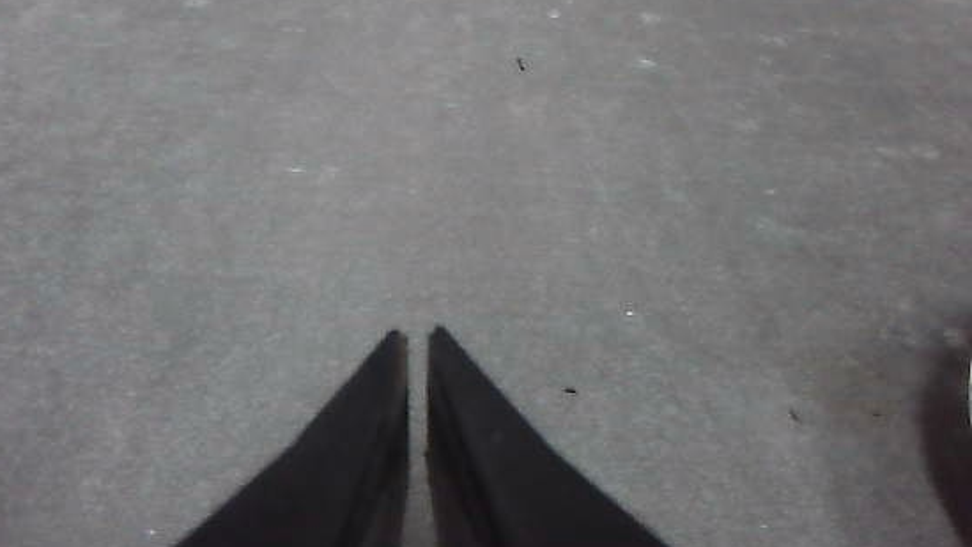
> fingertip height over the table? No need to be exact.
About 12 cm.
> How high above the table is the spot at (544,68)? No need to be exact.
About 0 cm.
